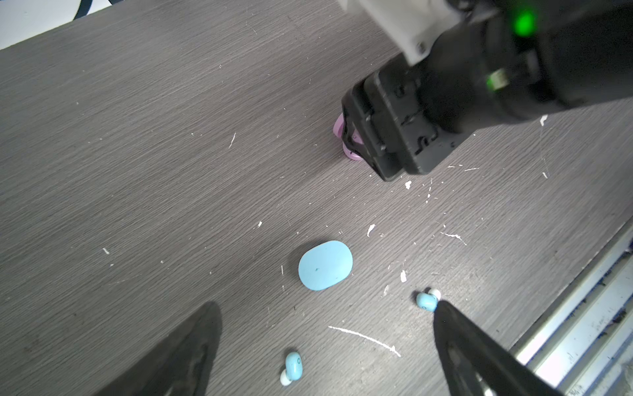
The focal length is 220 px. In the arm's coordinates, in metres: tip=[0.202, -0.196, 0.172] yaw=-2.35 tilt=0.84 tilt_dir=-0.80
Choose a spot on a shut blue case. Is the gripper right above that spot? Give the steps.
Shut blue case: at (325, 265)
Where the gripper would land: (320, 294)
Gap right in the picture ~ 0.005 m
Gap up in the picture ~ 0.028 m
Picture right, in the arm's axes = (cos(yaw), sin(yaw)) = (cos(-2.35), sin(-2.35)) = (-0.703, -0.711)
Picture up, in the arm's axes = (-sin(yaw), cos(yaw)) = (0.711, -0.703)
Move = gap right * picture right + gap up * picture up = 0.005 * (-0.703, -0.711) + 0.028 * (0.711, -0.703) = (0.016, -0.023) m
New position = tip + move = (0.202, -0.196) + (0.016, -0.023) = (0.218, -0.219) m
Distance to move = sqrt(0.016**2 + (-0.023)**2) = 0.028 m
Lined up (within 0.02 m)? 0.028 >= 0.02, so no
